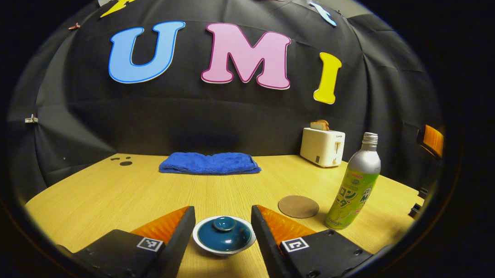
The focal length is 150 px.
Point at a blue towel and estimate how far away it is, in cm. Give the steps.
Position in the image: (223, 164)
Opposite edges: (161, 163), (256, 163)
Size in the image = 256 − 161 = 95 px
True size ≈ 34.1 cm
Distance = focal length × true size ÷ size in the image = 150 × 34.1 ÷ 95 = 53.8 cm
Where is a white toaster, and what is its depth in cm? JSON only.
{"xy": [322, 142], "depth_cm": 54.8}
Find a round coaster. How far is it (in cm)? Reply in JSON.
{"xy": [298, 206], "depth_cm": 26.4}
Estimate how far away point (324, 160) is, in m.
0.530
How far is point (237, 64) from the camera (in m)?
0.523
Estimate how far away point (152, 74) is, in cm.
47.3
